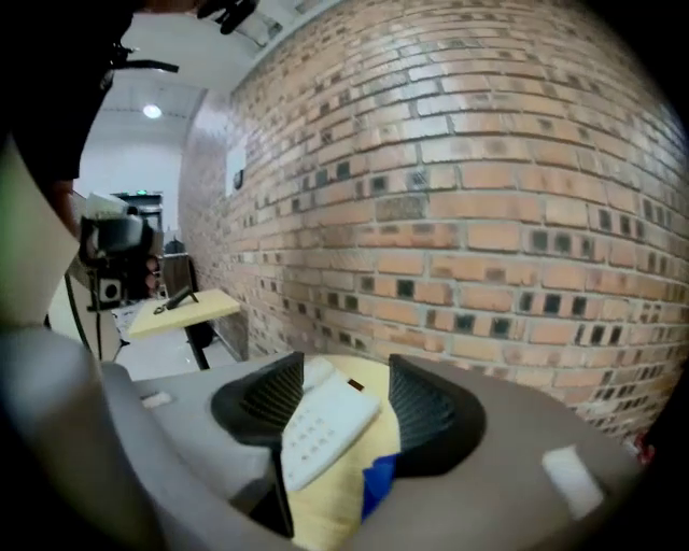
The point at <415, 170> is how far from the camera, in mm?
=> 310 mm
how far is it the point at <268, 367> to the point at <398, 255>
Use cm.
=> 34.9 cm
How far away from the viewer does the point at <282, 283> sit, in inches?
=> 24.7 in
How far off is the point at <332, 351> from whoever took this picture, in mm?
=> 538 mm
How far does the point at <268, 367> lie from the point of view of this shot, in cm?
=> 6.8 cm
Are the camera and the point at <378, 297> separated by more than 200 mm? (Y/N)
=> Y
